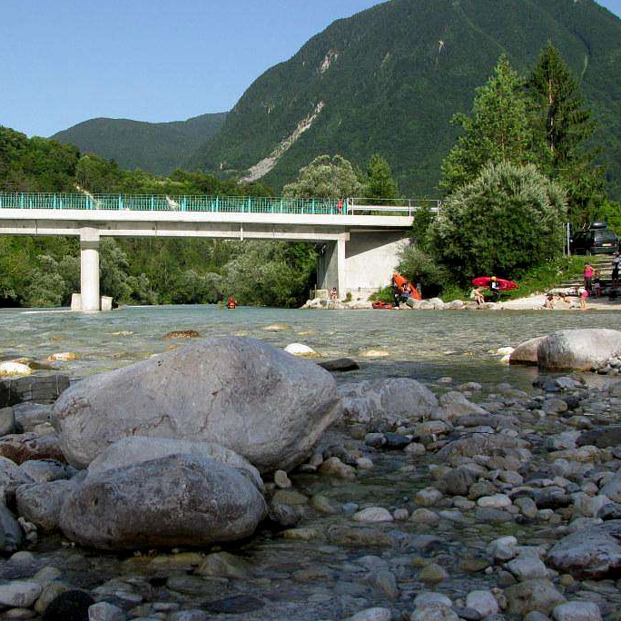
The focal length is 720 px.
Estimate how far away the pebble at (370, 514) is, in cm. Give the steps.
Opposite edges: (352, 518), (393, 518)
Real span ~ 28.4 cm
Span in the image = 393 - 352 = 41 px
Distance = focal length * real span / span in the image = 720 * 28.4 / 41 = 498.7 cm
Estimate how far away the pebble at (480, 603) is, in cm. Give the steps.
Opposite edges: (465, 604), (498, 604)
Real span ~ 15.9 cm
Span in the image = 498 - 465 = 33 px
Distance = focal length * real span / span in the image = 720 * 15.9 / 33 = 346.9 cm
